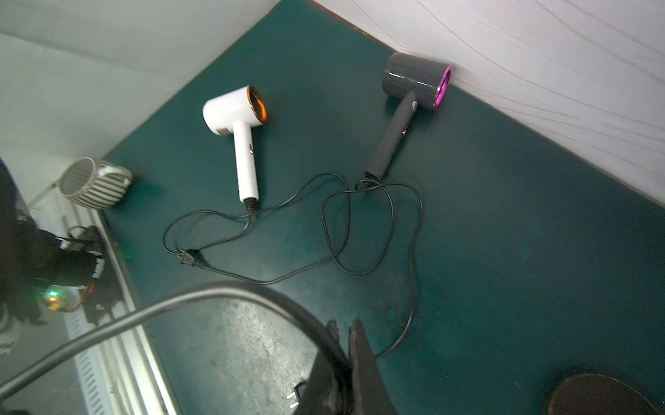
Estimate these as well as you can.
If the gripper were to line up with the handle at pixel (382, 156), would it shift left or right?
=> With the gripper as reference, the handle at pixel (382, 156) sits to the right.
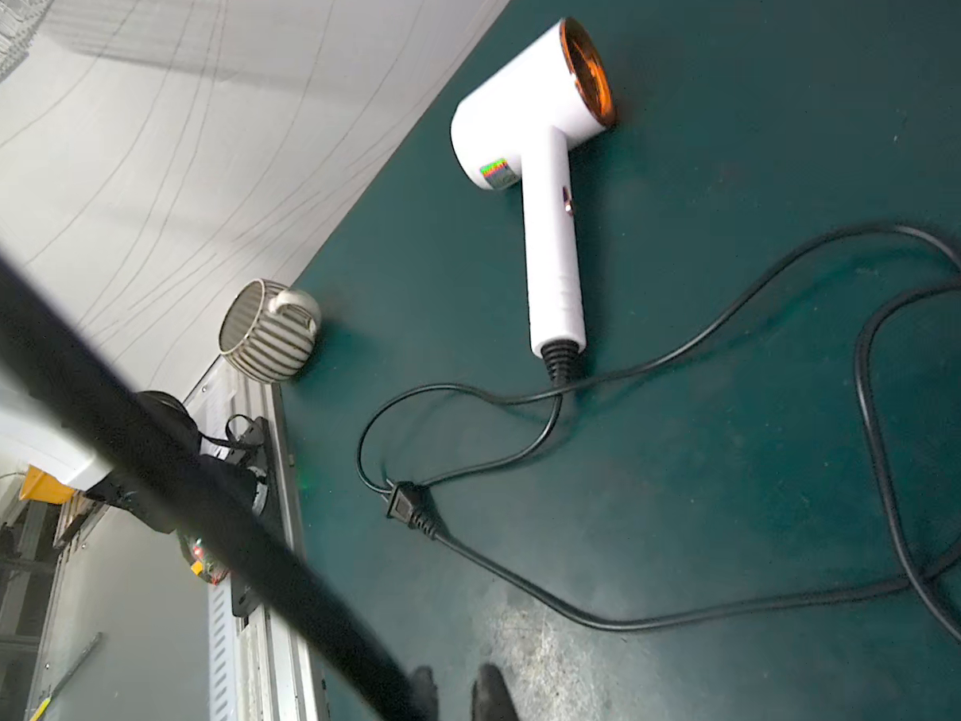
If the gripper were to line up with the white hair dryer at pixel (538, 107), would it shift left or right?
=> With the gripper as reference, the white hair dryer at pixel (538, 107) sits to the right.
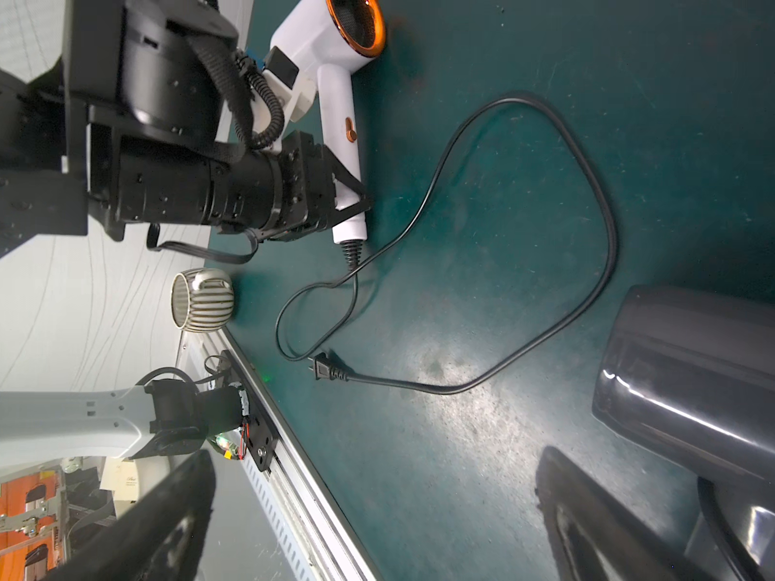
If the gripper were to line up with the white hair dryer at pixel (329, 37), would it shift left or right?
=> With the gripper as reference, the white hair dryer at pixel (329, 37) sits to the left.
